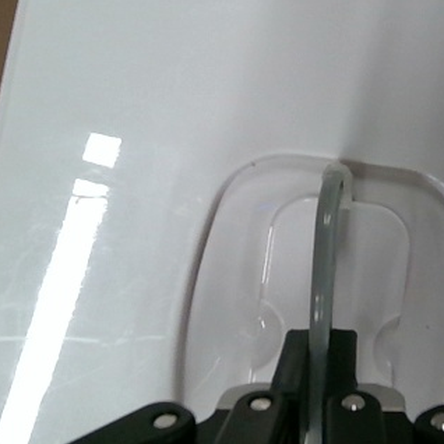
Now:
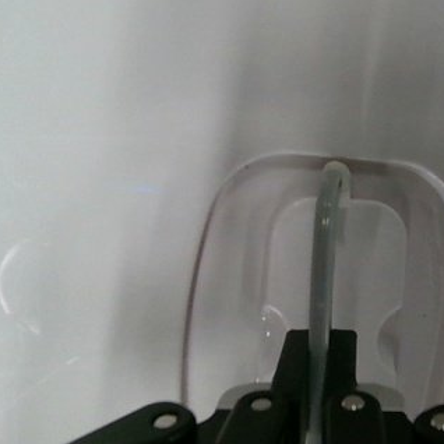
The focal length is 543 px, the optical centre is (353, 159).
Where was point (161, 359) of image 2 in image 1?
[171, 338]
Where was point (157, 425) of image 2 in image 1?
on the gripper
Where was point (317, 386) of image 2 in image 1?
on the gripper
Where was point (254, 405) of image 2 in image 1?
on the gripper
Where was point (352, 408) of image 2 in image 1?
on the gripper
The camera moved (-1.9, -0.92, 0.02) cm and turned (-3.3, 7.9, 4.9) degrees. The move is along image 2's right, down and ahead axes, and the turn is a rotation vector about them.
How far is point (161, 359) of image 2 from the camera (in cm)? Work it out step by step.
Same point in image 1: (171, 338)
Lens distortion: small
Corrected for the turn = (171, 338) rotated by (3.3, -7.9, -4.9) degrees = (103, 331)
Disparity in x = 103 - 161 = -58 px
Pixels from centre = 103 - 353 = -250 px
Depth = (focal length * move right - pixels from centre * move ahead) / disparity = (543 * (-1.9) - (-250) * 0.02) / (-58) = (-1031.7 - (-5)) / (-58) = -1026.7 / (-58) = 17.7 cm
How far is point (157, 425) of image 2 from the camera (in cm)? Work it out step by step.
Same point in image 1: it moves with the camera, so can't triangulate
Depth by eye ≈ 10.8 cm
